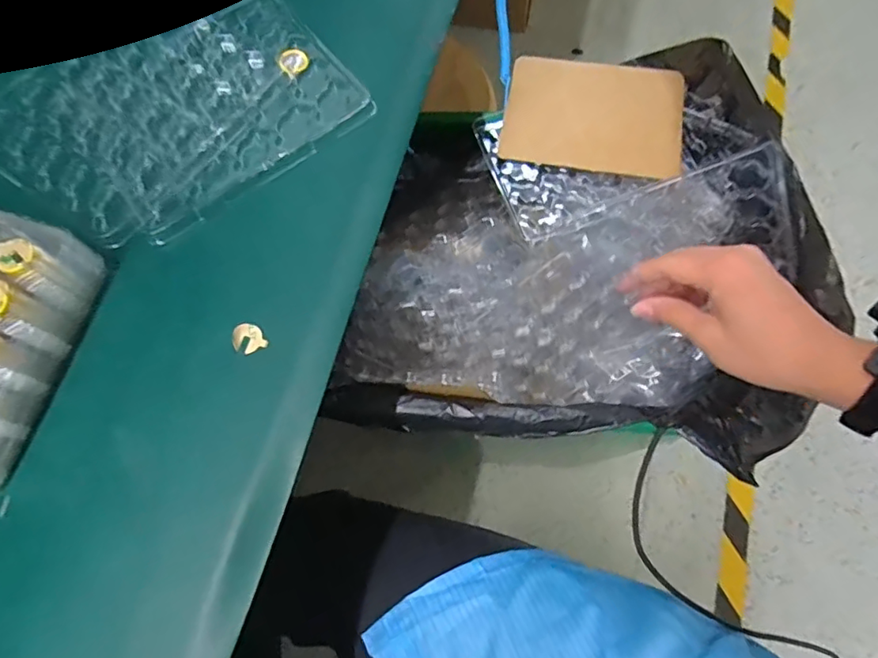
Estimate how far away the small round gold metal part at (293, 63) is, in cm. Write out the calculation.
Endpoints: (281, 71), (306, 53)
Physical span ≈ 2.1 cm
Span in pixels = √((306 - 281)² + (71 - 53)²) = 31 px
Focal length ≈ 560 px
Distance = focal length · physical span / span in pixels = 560 · 2.1 / 31 = 37.9 cm
